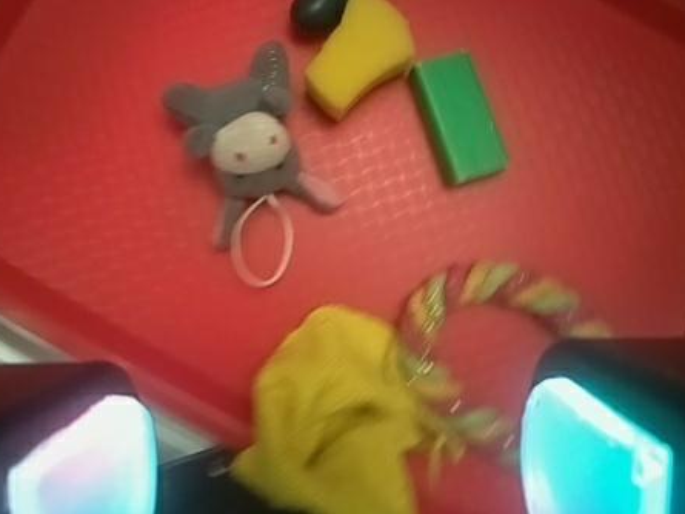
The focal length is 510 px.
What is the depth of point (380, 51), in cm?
22.7
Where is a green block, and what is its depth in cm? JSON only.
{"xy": [456, 110], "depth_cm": 24.0}
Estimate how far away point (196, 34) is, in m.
0.256
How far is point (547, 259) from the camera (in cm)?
24.7
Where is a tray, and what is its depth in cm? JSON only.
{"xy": [48, 191], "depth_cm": 24.4}
